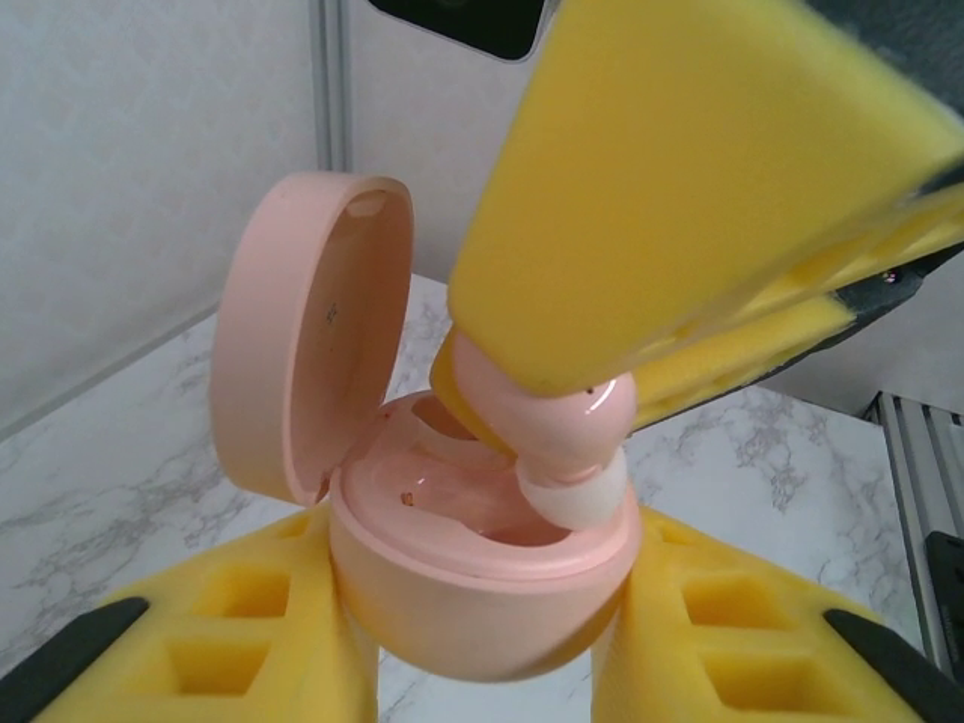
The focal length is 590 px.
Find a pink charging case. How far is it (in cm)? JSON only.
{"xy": [460, 580], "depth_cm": 6.8}
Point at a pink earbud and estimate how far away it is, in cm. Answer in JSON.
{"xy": [564, 437], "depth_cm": 5.7}
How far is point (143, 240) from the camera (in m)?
0.579
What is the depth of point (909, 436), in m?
0.613
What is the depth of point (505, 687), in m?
0.365
